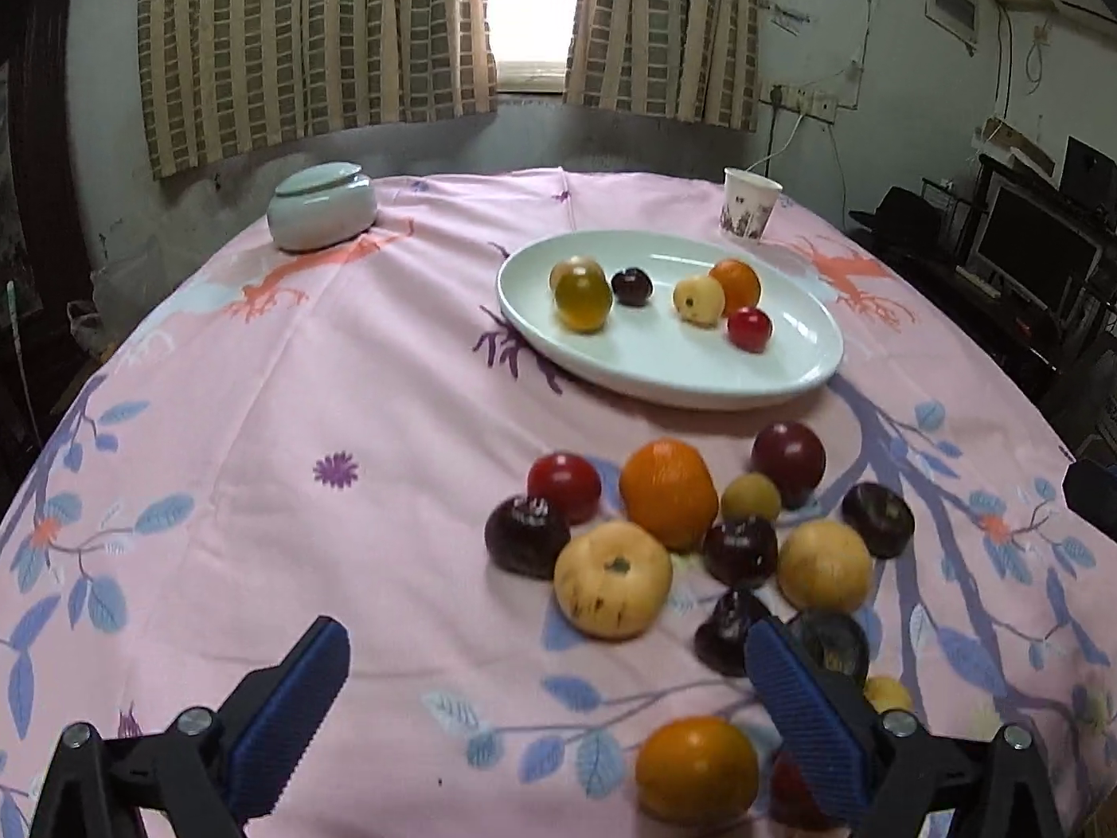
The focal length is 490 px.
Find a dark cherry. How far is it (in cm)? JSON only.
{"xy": [525, 532], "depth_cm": 19.1}
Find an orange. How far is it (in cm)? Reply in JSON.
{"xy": [666, 486], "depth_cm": 19.4}
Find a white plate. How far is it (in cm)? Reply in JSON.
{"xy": [654, 356], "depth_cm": 31.2}
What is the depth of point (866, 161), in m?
0.988
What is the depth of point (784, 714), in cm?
8.6
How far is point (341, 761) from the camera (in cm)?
14.3
